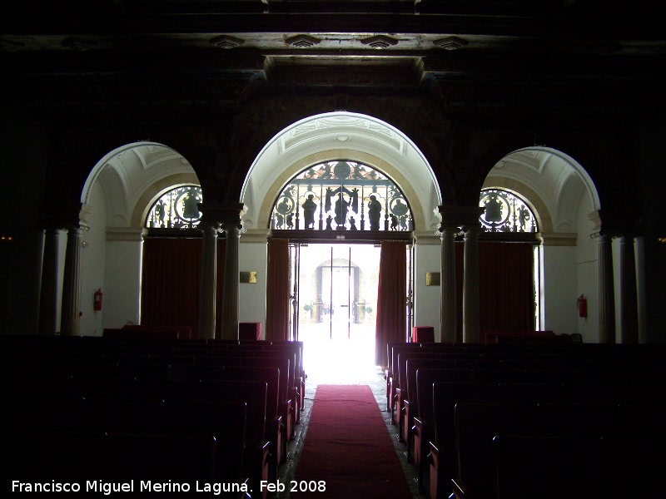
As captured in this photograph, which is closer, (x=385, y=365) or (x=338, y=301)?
(x=385, y=365)

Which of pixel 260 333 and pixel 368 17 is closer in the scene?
pixel 368 17

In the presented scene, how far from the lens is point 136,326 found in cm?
1029

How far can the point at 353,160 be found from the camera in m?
12.3

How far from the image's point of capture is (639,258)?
8594mm

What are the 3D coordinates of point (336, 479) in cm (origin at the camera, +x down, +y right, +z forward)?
(190, 3, 384)

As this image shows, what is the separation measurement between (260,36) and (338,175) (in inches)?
216

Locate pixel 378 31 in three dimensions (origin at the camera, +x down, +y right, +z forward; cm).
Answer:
(-340, 71, 724)

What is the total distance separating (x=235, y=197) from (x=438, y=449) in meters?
6.63

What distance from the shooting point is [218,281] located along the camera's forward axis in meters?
11.1

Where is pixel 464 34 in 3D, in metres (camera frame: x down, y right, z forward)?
(-3.35, 2.04, 7.25)

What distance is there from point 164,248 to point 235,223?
15.0ft

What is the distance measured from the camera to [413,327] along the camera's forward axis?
10.9 meters

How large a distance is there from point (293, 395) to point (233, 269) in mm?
4185

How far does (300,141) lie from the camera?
11680mm

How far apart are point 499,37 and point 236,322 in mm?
6535

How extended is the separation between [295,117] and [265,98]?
2.20 ft

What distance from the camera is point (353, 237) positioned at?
12320mm

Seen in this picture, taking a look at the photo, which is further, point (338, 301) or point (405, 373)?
point (338, 301)

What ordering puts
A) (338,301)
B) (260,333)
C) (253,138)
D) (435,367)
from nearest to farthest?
(435,367) < (253,138) < (260,333) < (338,301)

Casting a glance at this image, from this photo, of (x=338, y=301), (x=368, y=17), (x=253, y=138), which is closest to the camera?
(x=368, y=17)

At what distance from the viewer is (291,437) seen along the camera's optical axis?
194 inches

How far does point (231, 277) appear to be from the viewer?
8.62 metres
